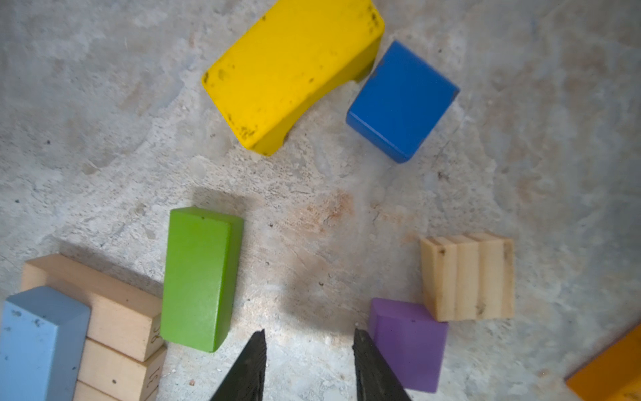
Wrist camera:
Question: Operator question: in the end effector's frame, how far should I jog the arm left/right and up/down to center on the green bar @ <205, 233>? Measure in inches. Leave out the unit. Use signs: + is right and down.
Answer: -1.7, -1.5

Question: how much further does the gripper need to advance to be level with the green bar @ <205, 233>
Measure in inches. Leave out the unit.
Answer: 1.0

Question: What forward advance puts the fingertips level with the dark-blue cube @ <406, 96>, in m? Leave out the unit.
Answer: 0.030

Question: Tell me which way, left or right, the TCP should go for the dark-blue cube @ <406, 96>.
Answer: right

